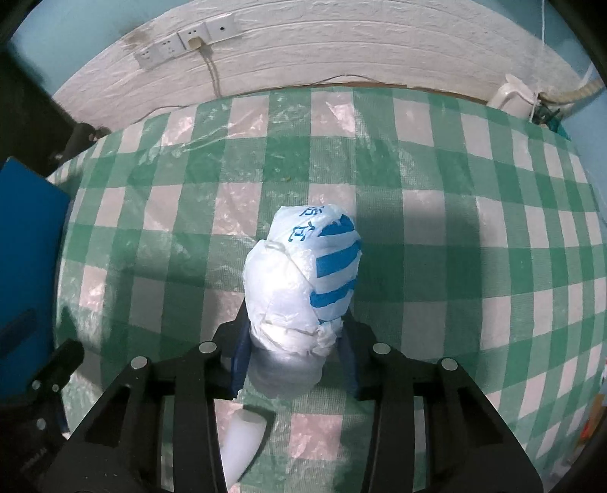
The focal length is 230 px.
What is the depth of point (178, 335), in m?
0.129
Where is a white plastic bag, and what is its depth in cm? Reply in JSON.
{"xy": [300, 274], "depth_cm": 8.3}
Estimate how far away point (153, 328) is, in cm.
13.0
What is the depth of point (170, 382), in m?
0.063
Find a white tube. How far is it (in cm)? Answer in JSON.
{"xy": [247, 427], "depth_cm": 10.1}
